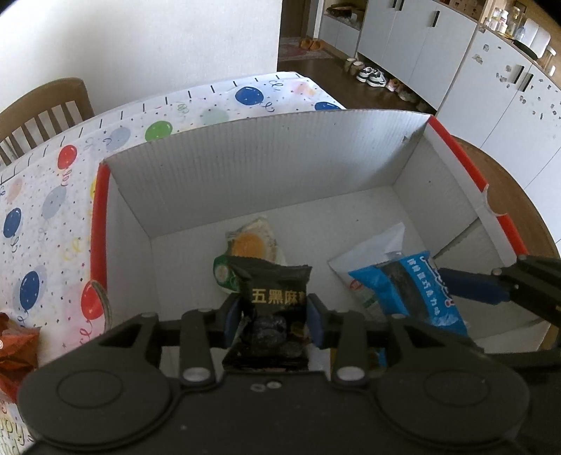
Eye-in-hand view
Q: Checking: how far is the black snack packet @ (272, 297) from my camera right now?
[1] 0.141 meters
[2] 0.041 meters
[3] 0.076 meters
A: 1
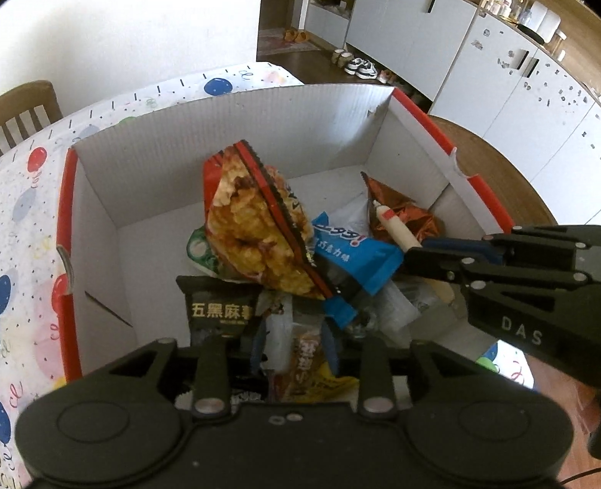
Q: Checking: how far is the black packet @ (217, 310) from my camera right now?
[1] 0.089 meters
[2] 0.268 meters
[3] 0.051 meters
[4] 0.154 meters
A: 4
